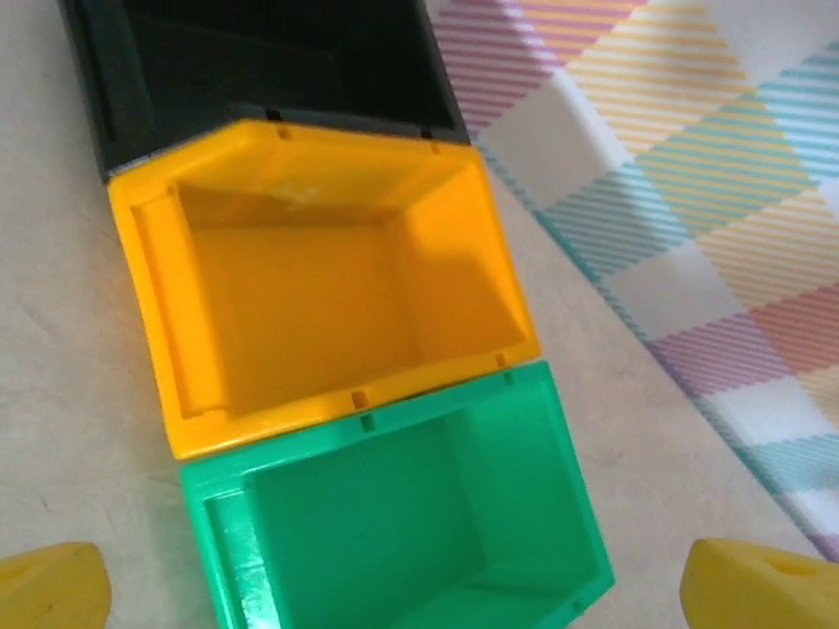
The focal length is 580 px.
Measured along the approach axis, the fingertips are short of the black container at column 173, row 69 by 27 cm.
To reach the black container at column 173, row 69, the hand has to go left.
